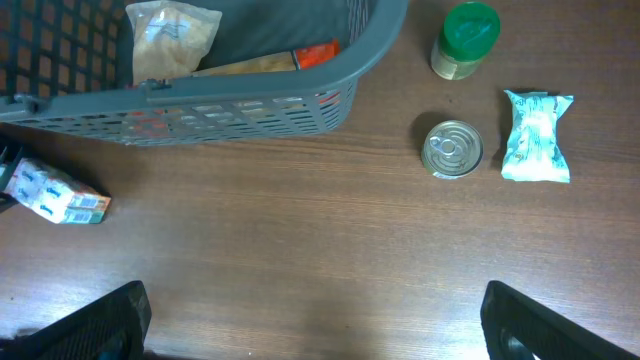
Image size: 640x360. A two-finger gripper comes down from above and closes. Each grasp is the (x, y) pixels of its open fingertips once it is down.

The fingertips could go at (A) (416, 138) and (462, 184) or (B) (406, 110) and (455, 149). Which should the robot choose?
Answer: A

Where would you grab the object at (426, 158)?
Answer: [[427, 128], [469, 178]]

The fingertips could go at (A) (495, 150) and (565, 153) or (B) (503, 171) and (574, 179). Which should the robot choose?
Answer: A

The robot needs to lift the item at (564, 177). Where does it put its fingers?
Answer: [[495, 139], [557, 131]]

